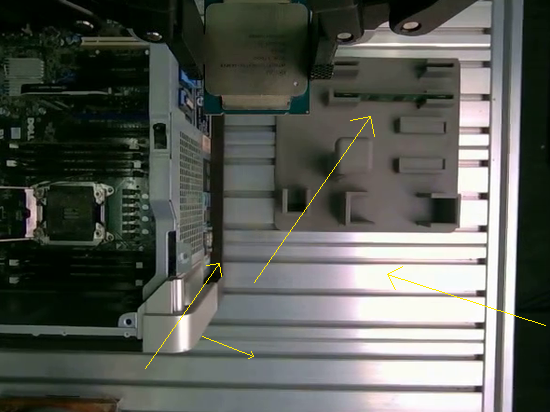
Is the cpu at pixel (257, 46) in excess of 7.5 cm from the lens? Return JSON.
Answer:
{"estimate": true}
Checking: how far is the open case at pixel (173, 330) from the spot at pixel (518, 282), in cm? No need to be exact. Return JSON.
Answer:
{"estimate_cm": 137}
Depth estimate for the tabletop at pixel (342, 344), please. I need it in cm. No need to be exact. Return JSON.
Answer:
{"estimate_cm": 45}
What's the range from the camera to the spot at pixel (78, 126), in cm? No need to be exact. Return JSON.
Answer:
{"estimate_cm": 44}
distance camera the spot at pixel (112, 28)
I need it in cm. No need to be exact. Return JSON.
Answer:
{"estimate_cm": 42}
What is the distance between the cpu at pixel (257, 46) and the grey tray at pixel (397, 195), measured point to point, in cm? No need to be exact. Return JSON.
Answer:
{"estimate_cm": 33}
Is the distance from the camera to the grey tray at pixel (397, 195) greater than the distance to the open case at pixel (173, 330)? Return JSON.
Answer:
{"estimate": true}
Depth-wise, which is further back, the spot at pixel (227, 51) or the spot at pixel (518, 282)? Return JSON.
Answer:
{"estimate": "spot at pixel (518, 282)"}
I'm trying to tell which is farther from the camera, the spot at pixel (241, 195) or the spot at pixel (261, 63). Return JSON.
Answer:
{"estimate": "spot at pixel (241, 195)"}
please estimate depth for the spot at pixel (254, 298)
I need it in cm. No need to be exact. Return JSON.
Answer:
{"estimate_cm": 46}
